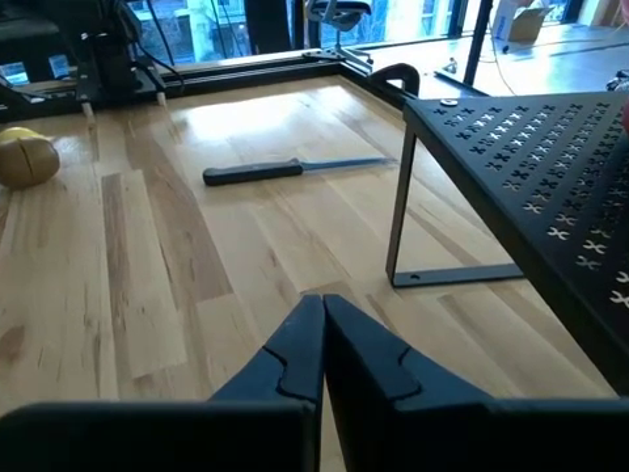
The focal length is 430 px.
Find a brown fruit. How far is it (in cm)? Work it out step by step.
Position in the image: (24, 159)
Endpoints: (19, 139), (27, 186)
Apparent span = sqrt((27 - 19)**2 + (186 - 139)**2) = 48 px
Physical span ~ 4.8 cm
Distance = focal length * physical span / apparent span = 430 * 4.8 / 48 = 43.0 cm
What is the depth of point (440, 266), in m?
0.34
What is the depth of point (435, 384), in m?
0.06
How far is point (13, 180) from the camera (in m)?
0.43
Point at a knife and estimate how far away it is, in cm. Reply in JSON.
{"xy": [219, 176], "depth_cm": 44.4}
